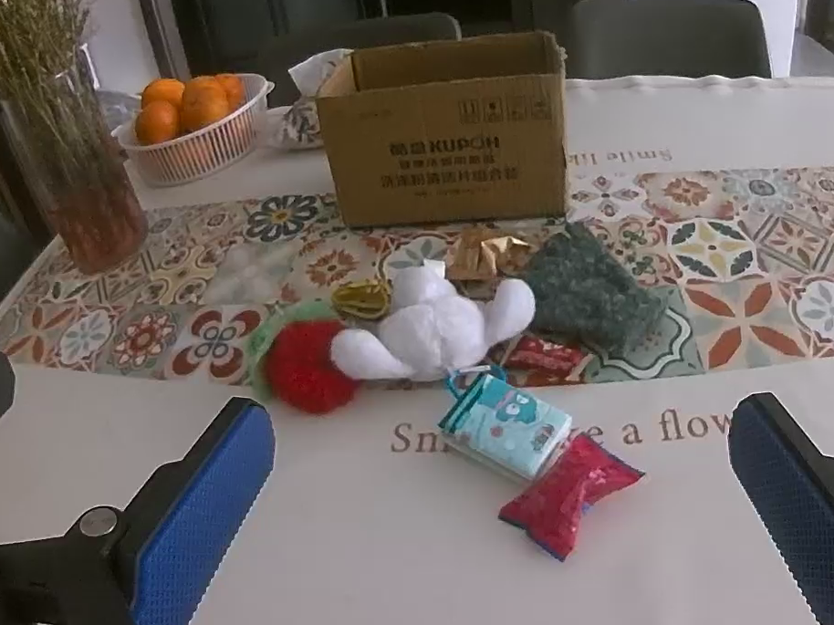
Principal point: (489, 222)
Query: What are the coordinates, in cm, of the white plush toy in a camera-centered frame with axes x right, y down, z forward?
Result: (-4.3, 6.6, 38.8)
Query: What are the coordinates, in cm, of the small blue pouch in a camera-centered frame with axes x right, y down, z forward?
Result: (0.0, 11.7, 34.4)
